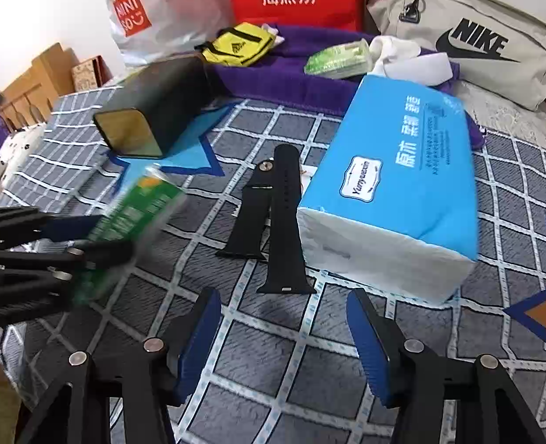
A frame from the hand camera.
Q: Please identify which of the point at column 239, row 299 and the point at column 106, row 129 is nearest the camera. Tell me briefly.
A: Looks like the point at column 239, row 299.
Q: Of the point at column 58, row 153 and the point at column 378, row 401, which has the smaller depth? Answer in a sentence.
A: Pretty sure it's the point at column 378, row 401.
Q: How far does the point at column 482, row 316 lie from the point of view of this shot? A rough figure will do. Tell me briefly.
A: Close to 0.12 m.
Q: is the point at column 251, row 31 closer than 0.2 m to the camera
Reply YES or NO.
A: NO.
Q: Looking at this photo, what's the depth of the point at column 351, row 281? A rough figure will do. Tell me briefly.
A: Roughly 0.15 m.
